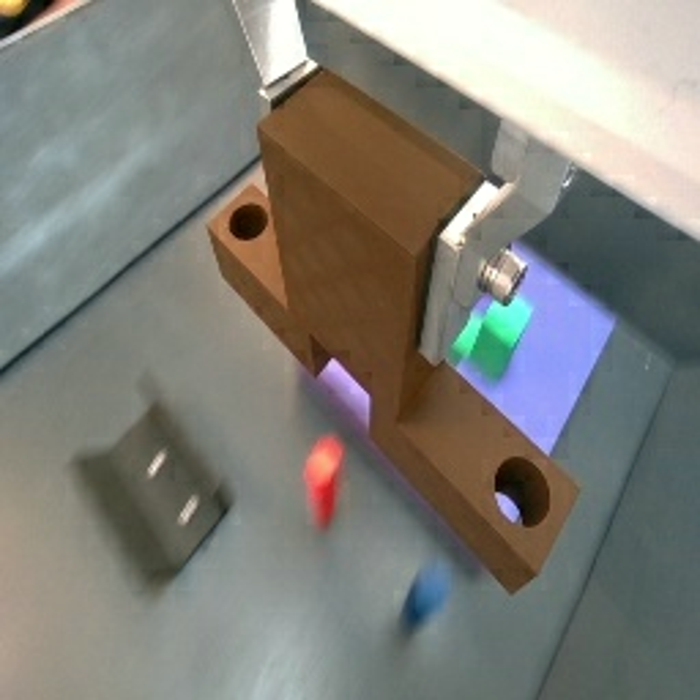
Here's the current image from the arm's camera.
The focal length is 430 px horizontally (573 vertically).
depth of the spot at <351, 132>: 119 mm.
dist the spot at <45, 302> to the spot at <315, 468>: 364 mm.
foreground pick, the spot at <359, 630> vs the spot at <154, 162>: The spot at <359, 630>.
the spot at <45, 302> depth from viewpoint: 470 mm.
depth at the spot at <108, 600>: 367 mm.
